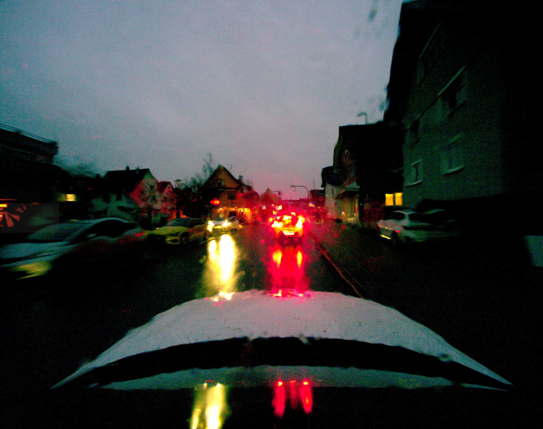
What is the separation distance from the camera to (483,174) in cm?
622

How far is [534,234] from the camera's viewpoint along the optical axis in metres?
5.18

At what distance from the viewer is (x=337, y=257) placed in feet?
22.4

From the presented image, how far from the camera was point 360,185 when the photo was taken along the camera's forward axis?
59.6 ft

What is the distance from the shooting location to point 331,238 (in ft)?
37.2

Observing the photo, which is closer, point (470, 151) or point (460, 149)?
point (470, 151)

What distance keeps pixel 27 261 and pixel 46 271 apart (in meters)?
0.41

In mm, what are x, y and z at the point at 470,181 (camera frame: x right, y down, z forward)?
(6750, -1099, 6771)

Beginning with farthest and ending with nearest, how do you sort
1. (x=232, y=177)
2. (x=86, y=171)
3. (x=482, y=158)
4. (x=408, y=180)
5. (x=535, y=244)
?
(x=232, y=177)
(x=408, y=180)
(x=86, y=171)
(x=482, y=158)
(x=535, y=244)

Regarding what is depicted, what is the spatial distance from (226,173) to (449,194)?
43076 millimetres

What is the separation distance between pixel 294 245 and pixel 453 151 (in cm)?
738

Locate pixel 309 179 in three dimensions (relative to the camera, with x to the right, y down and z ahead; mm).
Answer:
(5024, -4620, 27143)

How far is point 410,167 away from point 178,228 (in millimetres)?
13349

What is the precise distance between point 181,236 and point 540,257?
12.5 meters

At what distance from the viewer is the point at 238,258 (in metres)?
6.95

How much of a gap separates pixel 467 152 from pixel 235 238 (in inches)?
667

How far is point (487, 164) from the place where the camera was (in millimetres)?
6007

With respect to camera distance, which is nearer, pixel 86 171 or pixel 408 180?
pixel 86 171

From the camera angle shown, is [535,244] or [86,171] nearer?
[535,244]

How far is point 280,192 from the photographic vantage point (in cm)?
3924

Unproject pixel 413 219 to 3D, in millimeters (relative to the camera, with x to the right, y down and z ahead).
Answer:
(4837, 166, 6863)

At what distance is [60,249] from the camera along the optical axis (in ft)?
17.1

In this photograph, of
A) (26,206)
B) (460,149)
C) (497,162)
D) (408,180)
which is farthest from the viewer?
(26,206)
